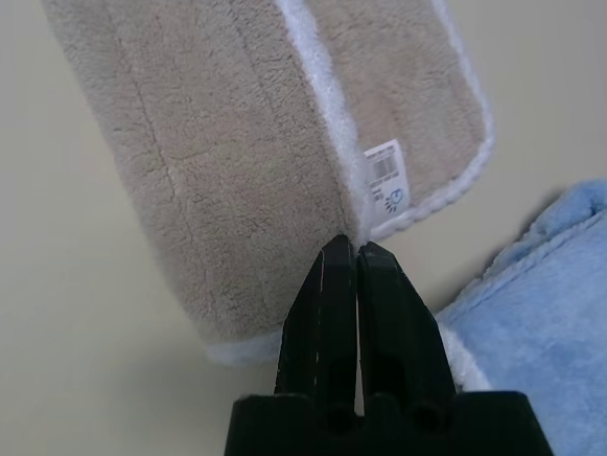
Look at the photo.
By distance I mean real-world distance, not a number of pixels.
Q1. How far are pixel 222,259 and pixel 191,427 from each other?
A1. Measured point to point, pixel 222,259 and pixel 191,427 are 57 millimeters apart.

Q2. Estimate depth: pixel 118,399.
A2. From the viewpoint of this photo, pixel 118,399 is 132 millimeters away.

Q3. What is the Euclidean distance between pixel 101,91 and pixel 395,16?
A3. As the crow flies, pixel 101,91 to pixel 395,16 is 121 millimeters.

